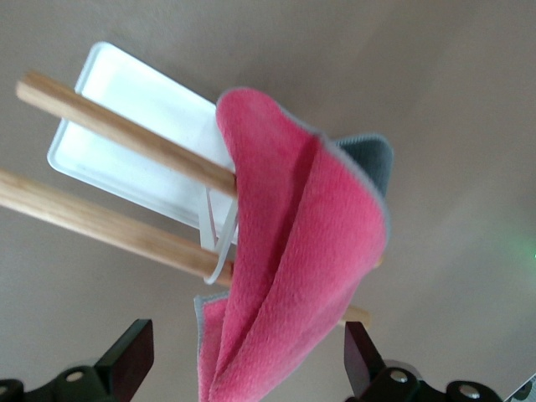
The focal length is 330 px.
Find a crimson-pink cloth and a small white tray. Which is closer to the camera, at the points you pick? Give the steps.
Crimson-pink cloth: pixel (313, 218), depth ≈ 17.2 cm
Small white tray: pixel (114, 79), depth ≈ 24.0 cm
Comparison: 17.2 < 24.0
Closer to the camera: crimson-pink cloth
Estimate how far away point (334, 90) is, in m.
0.29
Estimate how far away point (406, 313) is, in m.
0.43
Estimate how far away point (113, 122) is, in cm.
16.3
